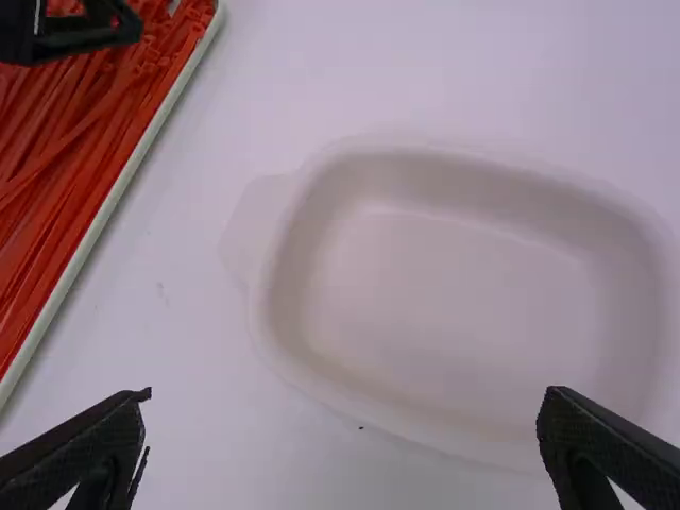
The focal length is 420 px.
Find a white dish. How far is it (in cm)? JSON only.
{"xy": [430, 286], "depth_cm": 23.4}
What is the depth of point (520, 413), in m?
0.205
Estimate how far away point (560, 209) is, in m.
0.224
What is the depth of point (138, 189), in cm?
28.0
